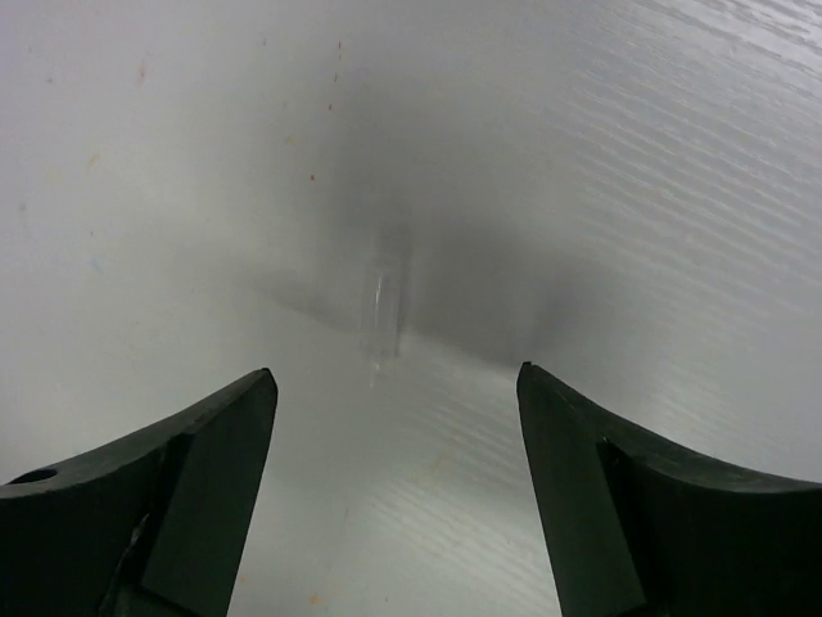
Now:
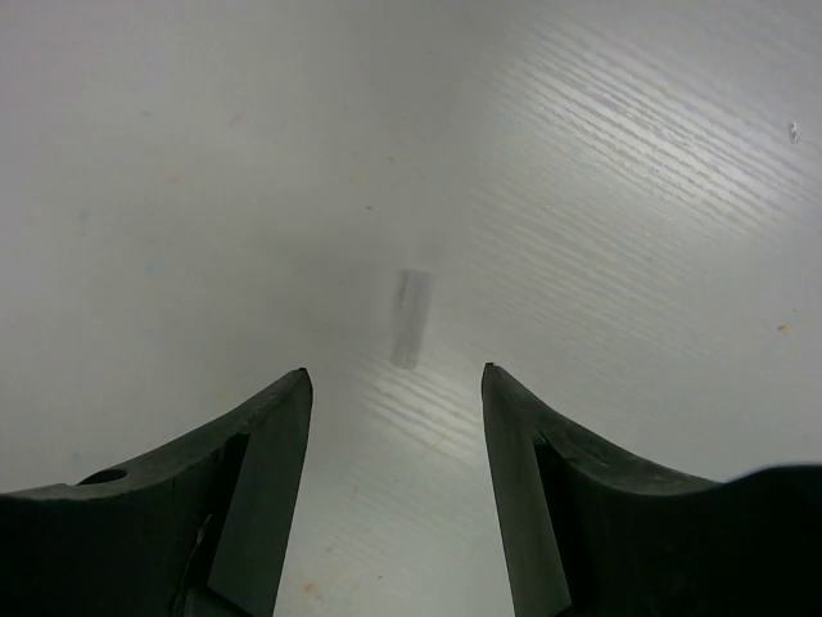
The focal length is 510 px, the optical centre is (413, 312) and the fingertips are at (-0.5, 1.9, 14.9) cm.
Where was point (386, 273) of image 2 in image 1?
[347, 262]
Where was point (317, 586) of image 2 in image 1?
[322, 599]
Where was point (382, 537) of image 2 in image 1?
[385, 557]
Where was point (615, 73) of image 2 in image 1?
out of view
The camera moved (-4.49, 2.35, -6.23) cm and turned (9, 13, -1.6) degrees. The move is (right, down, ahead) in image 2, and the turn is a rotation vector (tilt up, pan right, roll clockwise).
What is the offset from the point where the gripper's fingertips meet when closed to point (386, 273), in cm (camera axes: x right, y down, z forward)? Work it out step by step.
In image 1: (347, 262)
Lens distortion: small
Without the rotation = (347, 262) rotated by (-9, -13, 1.6) degrees = (224, 338)
Shift in x = 224 − 386 = -162 px
Pixels from centre = 224 − 413 = -189 px
Depth = (focal length × move right − pixels from centre × move ahead) ÷ shift = (510 × (-4.49) − (-189) × (-6.23)) ÷ (-162) = (-2289.9 − 1177.47) ÷ (-162) = -3467.37 ÷ (-162) = 21.4 cm
Right of the camera = (x − centre x) × depth ÷ focal length = (386 − 413) × 21.4 ÷ 510 = -1.1 cm
Down from the camera = (y − centre y) × depth ÷ focal length = (273 − 312) × 21.4 ÷ 510 = -1.6 cm
Offset = (right, down, depth) − fingertips = (-1.1, -1.6, 21.4) − (-0.5, 1.9, 14.9) = (-0.6, -3.5, 6.5) cm
If I closed now, would that point be between the fingertips? no
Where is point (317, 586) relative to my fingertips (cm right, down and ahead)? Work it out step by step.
In image 1: (322, 599)
Lens distortion: small
Without the rotation = (322, 599) rotated by (-9, -13, 1.6) degrees = (165, 740)
Shift in y = 740 − 586 = 154 px
Pixels from centre = 740 − 312 = 428 px
Depth = (focal length × move down − pixels from centre × move ahead) ÷ shift = (510 × 2.35 − 428 × (-6.23)) ÷ 154 = (1198.5 − (-2666.44)) ÷ 154 = 3864.94 ÷ 154 = 25.1 cm
Right of the camera ≈ -4.8 cm
Down from the camera ≈ 13.7 cm
Offset = (right, down, depth) − fingertips = (-4.8, 13.7, 25.1) − (-0.5, 1.9, 14.9) = (-4.3, 11.8, 10.2) cm
If I closed now, would that point be between the fingertips? no
